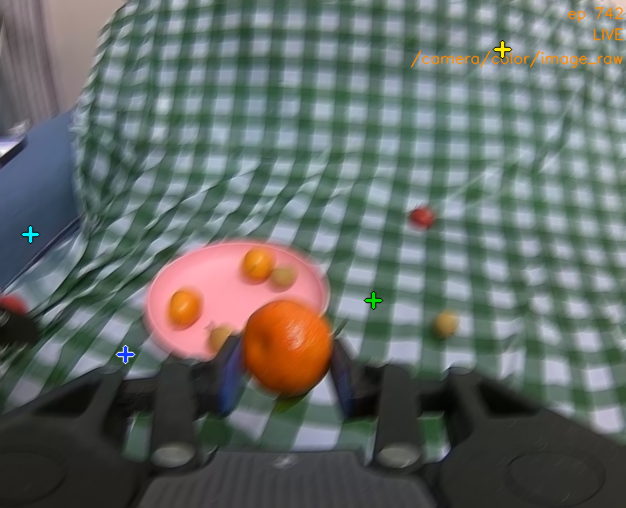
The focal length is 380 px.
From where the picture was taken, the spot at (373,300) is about 43 cm away.
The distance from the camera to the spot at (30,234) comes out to 41 cm.
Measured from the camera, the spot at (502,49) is 58 cm away.
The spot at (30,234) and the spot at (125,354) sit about 23 cm from each other.
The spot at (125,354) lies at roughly 35 cm from the camera.
